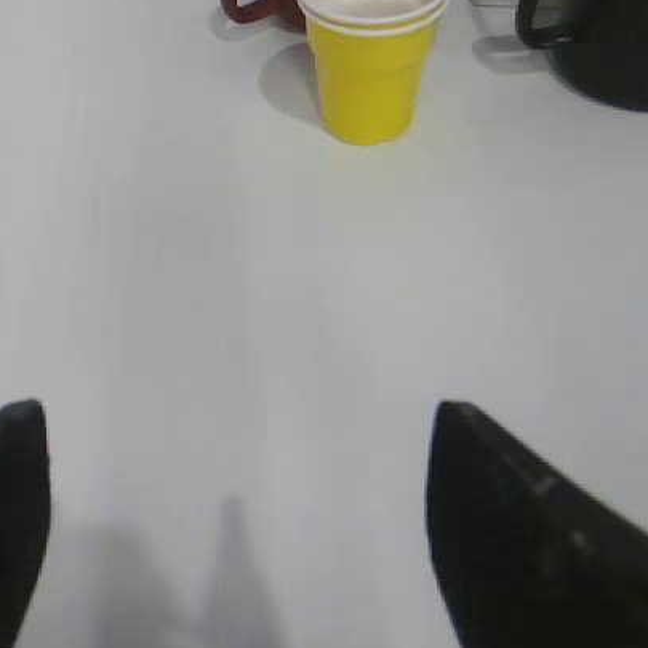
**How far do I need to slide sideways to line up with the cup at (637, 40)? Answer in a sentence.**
The horizontal offset in the image from the tool tip to the cup at (637, 40) is 19.9 centimeters to the right.

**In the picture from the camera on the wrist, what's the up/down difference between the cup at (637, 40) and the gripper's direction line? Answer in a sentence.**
According to the wrist camera, the cup at (637, 40) sits relative to the claw's center line at 3.1 centimeters up.

